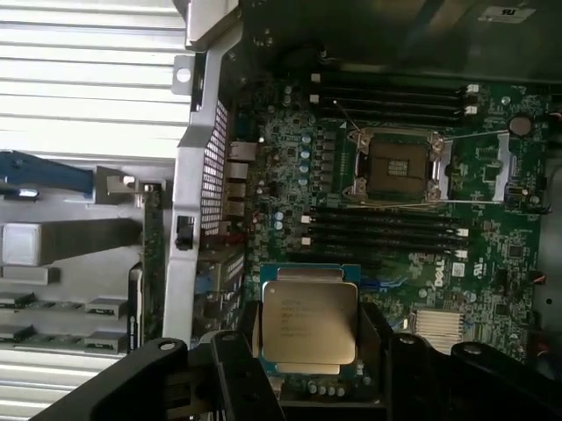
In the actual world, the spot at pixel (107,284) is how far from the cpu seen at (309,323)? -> around 308 millimeters
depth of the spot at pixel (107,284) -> around 370 millimeters
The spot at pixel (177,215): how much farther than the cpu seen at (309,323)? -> around 64 millimeters
